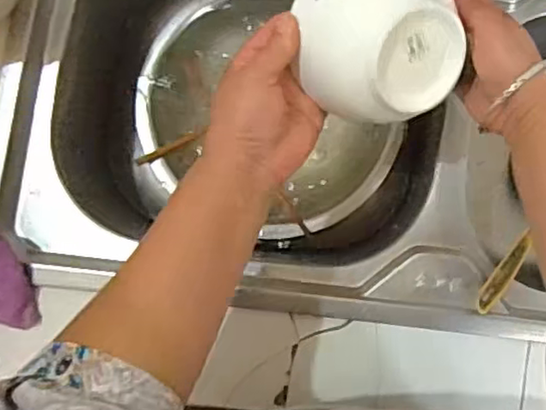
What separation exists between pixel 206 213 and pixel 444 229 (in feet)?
1.231

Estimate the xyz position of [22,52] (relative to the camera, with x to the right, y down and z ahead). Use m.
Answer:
(-0.214, -0.136, 0.573)

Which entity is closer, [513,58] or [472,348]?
[513,58]

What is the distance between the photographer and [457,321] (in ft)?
1.750

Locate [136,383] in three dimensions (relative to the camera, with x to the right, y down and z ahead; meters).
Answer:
(-0.070, 0.095, 0.352)

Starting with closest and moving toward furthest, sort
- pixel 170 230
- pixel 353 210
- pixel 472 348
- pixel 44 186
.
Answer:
pixel 170 230, pixel 472 348, pixel 44 186, pixel 353 210

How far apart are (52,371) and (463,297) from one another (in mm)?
339

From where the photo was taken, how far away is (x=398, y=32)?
38.4 cm

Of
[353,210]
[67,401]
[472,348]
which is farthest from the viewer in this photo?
[353,210]

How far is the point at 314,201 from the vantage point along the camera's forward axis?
2.185 ft

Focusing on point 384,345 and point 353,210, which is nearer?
point 384,345

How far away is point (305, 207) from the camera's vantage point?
2.189ft

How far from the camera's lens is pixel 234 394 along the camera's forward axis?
567mm

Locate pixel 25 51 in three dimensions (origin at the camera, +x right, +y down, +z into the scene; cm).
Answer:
(-21.3, -13.8, 57.4)

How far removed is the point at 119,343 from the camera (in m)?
0.353

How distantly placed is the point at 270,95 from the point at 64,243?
0.286 m

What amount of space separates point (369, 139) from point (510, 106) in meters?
0.254

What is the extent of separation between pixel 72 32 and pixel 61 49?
2.2cm

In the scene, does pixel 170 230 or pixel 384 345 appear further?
pixel 384 345

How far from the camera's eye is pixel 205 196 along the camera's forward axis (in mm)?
388

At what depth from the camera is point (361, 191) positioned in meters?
0.662

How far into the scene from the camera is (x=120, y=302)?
362 mm

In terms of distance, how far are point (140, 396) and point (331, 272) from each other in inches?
10.76
